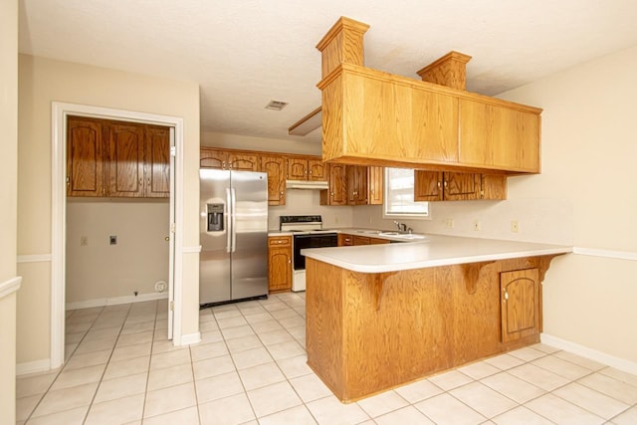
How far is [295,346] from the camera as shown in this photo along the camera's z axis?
275cm

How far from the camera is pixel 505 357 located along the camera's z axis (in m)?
2.53

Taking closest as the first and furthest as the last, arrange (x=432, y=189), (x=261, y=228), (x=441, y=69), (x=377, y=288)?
1. (x=377, y=288)
2. (x=441, y=69)
3. (x=432, y=189)
4. (x=261, y=228)

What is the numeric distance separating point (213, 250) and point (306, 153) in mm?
2478

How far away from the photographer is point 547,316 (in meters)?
2.80

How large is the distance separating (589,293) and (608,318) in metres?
0.21

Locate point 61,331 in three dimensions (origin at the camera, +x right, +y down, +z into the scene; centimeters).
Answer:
(-208, 97, 244)

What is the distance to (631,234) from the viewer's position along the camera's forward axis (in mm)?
2277

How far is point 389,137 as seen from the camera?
2.07 meters

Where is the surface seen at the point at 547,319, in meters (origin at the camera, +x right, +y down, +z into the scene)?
(2.13, 1.00, 2.79)

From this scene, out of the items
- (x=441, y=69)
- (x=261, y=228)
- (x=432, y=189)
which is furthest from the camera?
(x=261, y=228)

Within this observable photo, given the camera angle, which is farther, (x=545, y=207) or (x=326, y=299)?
(x=545, y=207)

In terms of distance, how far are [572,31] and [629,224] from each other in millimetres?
1485

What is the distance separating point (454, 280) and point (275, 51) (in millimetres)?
2261

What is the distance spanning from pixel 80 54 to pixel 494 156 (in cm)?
344

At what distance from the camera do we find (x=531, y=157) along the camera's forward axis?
2.79 metres

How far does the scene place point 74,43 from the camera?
2207 millimetres

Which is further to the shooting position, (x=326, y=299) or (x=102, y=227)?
(x=102, y=227)

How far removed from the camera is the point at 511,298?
2.61m

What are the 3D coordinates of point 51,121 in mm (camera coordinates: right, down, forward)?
(-2118, -718, 2385)

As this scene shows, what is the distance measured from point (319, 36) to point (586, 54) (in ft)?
6.97

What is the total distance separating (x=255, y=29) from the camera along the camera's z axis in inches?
79.8

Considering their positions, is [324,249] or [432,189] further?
[432,189]
